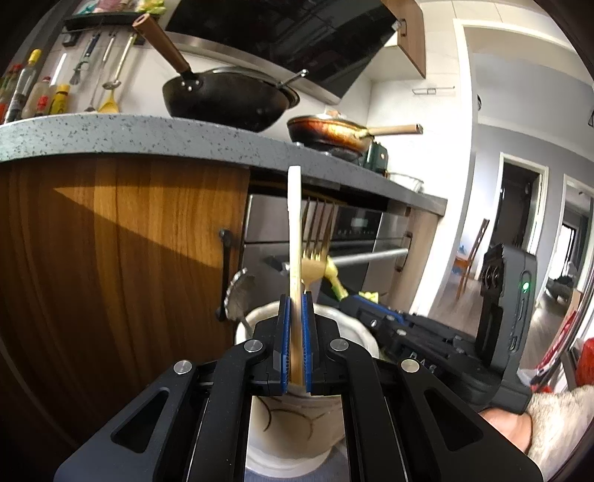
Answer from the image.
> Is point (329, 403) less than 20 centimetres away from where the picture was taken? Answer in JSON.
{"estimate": true}
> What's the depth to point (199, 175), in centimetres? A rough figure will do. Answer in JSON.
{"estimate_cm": 27}
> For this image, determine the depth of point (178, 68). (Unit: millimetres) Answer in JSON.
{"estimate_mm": 293}
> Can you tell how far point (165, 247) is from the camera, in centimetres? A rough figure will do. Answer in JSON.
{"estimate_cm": 26}
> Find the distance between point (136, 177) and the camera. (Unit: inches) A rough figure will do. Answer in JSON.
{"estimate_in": 8}
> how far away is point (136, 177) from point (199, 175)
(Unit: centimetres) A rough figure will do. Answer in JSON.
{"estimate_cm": 8}
